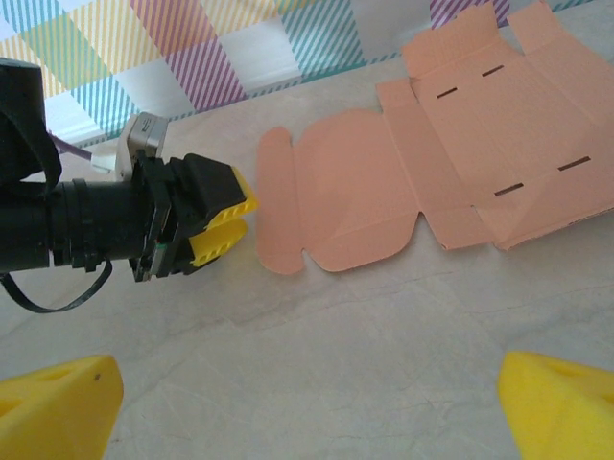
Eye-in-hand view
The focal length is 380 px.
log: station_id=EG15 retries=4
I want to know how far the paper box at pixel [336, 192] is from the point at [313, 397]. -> about 0.182 m
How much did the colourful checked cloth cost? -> Can't tell from the photo.
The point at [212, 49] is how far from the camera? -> about 0.501 m
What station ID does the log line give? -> EG15
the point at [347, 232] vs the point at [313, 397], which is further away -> the point at [347, 232]
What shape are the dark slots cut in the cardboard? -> Short, narrow straight slits
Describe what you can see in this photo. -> An unfolded, flattened piece of brown cardboard lies on a pale grey surface, with a checked, striped cloth in several colours along the top. A black robot arm with yellow-tipped fingers reaches in from the left. Two yellow fingertips show at the bottom corners.
